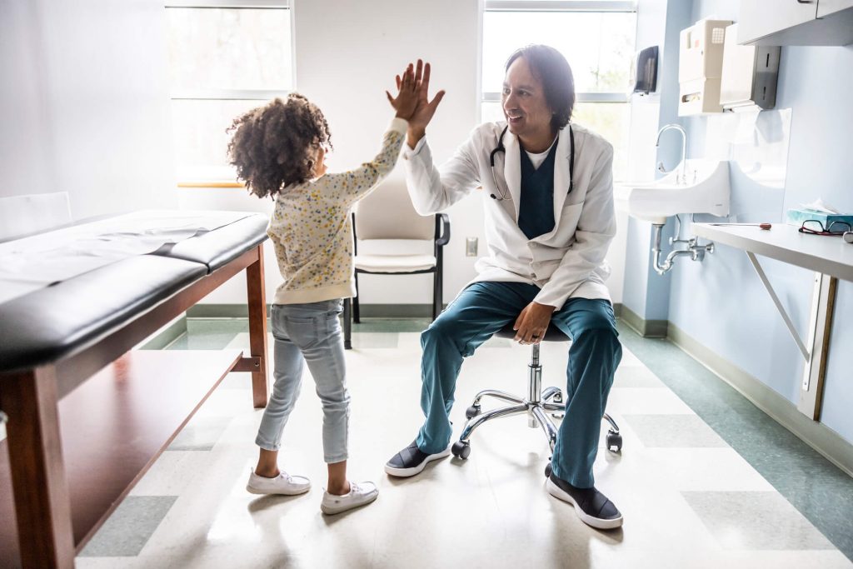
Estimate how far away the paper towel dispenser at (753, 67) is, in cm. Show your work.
Opposite edges: (733, 24), (733, 108)
Actual span ~ 30.0 cm
Span in the image = 108 - 24 = 84 px
Focal length ~ 630 px
Depth = focal length * actual span / span in the image = 630 * 30.0 / 84 = 225.0 cm
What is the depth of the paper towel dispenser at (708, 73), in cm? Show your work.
Opposite edges: (707, 19), (699, 114)
Actual span ~ 39.1 cm
Span in the image = sqrt((707 - 699)**2 + (114 - 19)**2) = 95 px
Depth = focal length * actual span / span in the image = 630 * 39.1 / 95 = 259.3 cm
